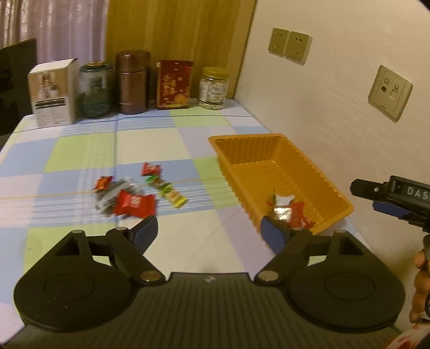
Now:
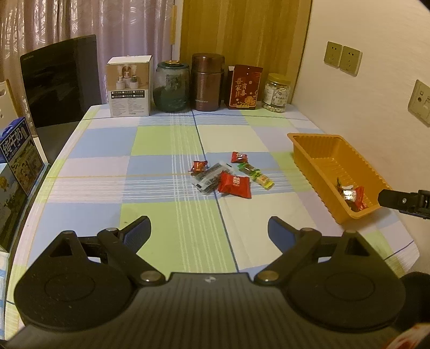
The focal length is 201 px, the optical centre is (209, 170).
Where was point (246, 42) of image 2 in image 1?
[178, 33]
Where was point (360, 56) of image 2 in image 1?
[309, 42]
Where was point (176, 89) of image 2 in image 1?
[97, 93]
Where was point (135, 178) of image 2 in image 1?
[43, 199]
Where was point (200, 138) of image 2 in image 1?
[115, 147]
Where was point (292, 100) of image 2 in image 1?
[235, 93]
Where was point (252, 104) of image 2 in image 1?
[184, 102]
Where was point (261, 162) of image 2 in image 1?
[177, 173]
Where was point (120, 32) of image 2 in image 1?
[67, 32]
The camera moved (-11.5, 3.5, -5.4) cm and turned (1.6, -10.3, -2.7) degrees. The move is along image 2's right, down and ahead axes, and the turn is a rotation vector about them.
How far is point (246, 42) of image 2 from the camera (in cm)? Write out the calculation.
Same point in image 1: (178, 33)
Lens distortion: too large to triangulate
Estimated depth ~ 62.1 cm
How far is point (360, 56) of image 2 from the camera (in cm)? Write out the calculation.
Same point in image 1: (309, 42)
Lens distortion: too large to triangulate
Estimated depth ~ 40.7 cm
